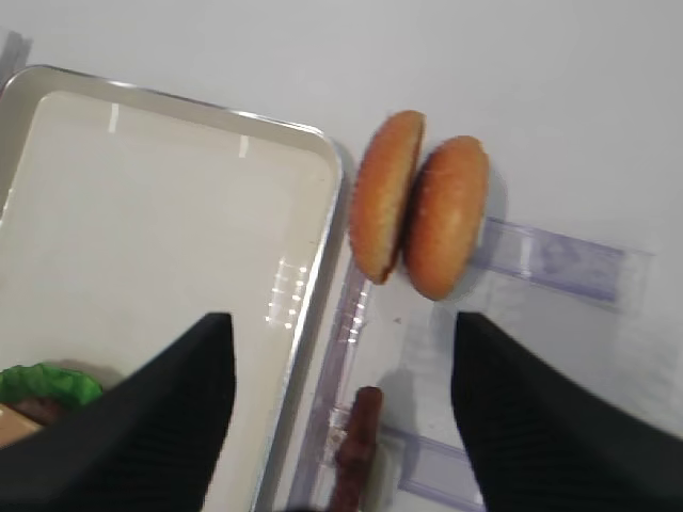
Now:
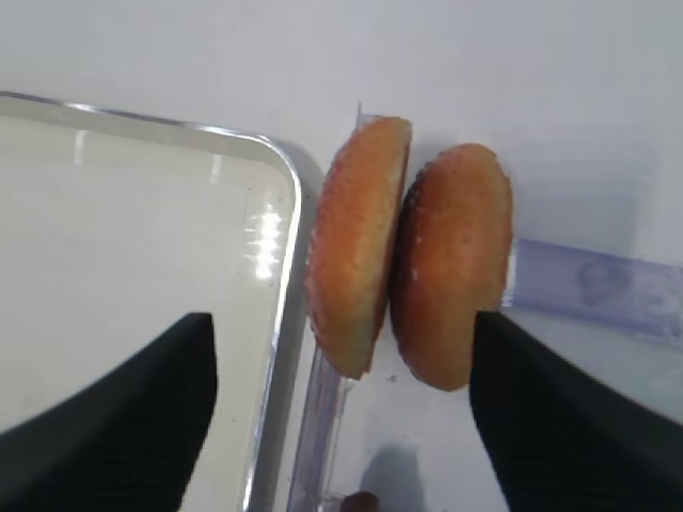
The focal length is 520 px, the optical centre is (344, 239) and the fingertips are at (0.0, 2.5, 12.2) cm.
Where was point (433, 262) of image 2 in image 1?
[435, 202]
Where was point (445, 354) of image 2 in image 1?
[440, 268]
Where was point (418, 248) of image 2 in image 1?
[426, 194]
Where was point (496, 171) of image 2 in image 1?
[480, 151]
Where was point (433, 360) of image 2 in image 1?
[431, 274]
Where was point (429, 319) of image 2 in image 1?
[430, 239]
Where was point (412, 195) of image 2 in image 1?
[423, 166]
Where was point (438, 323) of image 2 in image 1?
[435, 241]
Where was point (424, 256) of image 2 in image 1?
[429, 199]
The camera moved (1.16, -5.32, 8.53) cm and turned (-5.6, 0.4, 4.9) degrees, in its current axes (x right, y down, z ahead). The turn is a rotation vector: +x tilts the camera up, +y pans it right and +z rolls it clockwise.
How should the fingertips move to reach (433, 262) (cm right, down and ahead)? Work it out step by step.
Match in image 1: (435, 202)
Lens distortion: small
Corrected for the turn = (435, 202) rotated by (5.6, -0.4, -4.9) degrees = (427, 143)
Disparity in y = 143 - 262 = -119 px
Pixels from centre = 143 - 239 = -96 px
Depth = (focal length × move down - pixels from centre × move ahead) / disparity = (520 × (-5.32) - (-96) × 8.53) / (-119) = (-2766.4 - (-818.88)) / (-119) = -1947.52 / (-119) = 16.4 cm
Right of the camera = (x - centre x) × depth / focal length = (433 - 344) × 16.4 / 520 = 2.8 cm
Down from the camera = (y - centre y) × depth / focal length = (262 - 239) × 16.4 / 520 = 0.7 cm
From the fingertips = (right, down, depth) - fingertips = (2.8, 0.7, 16.4) - (0.0, 2.5, 12.2) = (2.8, -1.8, 4.2) cm
Between the fingers? no
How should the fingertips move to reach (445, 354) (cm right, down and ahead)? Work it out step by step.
Match in image 1: (440, 268)
Lens distortion: small
Corrected for the turn = (440, 268) rotated by (5.6, -0.4, -4.9) degrees = (436, 209)
Disparity in y = 209 - 354 = -145 px
Pixels from centre = 209 - 239 = -30 px
Depth = (focal length × move down - pixels from centre × move ahead) / disparity = (520 × (-5.32) - (-30) × 8.53) / (-145) = (-2766.4 - (-255.9)) / (-145) = -2510.5 / (-145) = 17.3 cm
Right of the camera = (x - centre x) × depth / focal length = (445 - 344) × 17.3 / 520 = 3.4 cm
Down from the camera = (y - centre y) × depth / focal length = (354 - 239) × 17.3 / 520 = 3.8 cm
From the fingertips = (right, down, depth) - fingertips = (3.4, 3.8, 17.3) - (0.0, 2.5, 12.2) = (3.4, 1.3, 5.1) cm
Between the fingers? no
